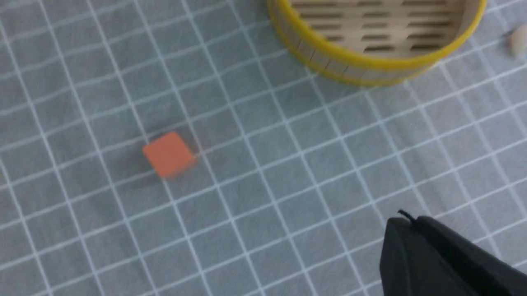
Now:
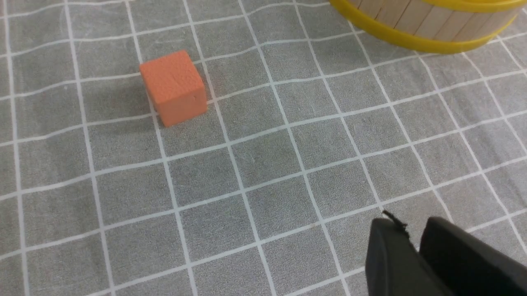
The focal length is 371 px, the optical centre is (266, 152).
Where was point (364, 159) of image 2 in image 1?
[320, 187]
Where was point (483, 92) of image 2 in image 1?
[419, 118]
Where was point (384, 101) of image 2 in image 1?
[336, 135]
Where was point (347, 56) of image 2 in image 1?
[306, 97]
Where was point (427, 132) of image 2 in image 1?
[370, 158]
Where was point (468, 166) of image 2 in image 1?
[402, 183]
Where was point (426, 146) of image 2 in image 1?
[369, 170]
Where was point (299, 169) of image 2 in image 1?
[270, 200]
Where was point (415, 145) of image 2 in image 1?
[359, 170]
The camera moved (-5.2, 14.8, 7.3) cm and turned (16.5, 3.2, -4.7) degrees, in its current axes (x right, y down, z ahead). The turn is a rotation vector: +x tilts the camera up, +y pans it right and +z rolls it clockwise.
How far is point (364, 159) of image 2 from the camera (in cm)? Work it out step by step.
Same point in image 1: (320, 187)
Lens distortion: small
Corrected for the turn = (320, 187) rotated by (-16.5, -3.2, 4.7) degrees = (294, 304)
Disparity in y = 304 − 159 = 145 px
Pixels from centre = 304 − 152 = 152 px
Depth = (focal length × move down − pixels from centre × move ahead) / disparity = (371 × 14.8 − 152 × 7.3) / 145 = (5490.8 − 1109.6) / 145 = 4381.2 / 145 = 30.2 cm
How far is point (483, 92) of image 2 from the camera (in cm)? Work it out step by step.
Same point in image 1: (419, 118)
Lens distortion: small
Corrected for the turn = (419, 118) rotated by (-16.5, -3.2, 4.7) degrees = (396, 237)
Disparity in y = 237 − 92 = 145 px
Pixels from centre = 237 − 152 = 85 px
Depth = (focal length × move down − pixels from centre × move ahead) / disparity = (371 × 14.8 − 85 × 7.3) / 145 = (5490.8 − 620.5) / 145 = 4870.3 / 145 = 33.6 cm
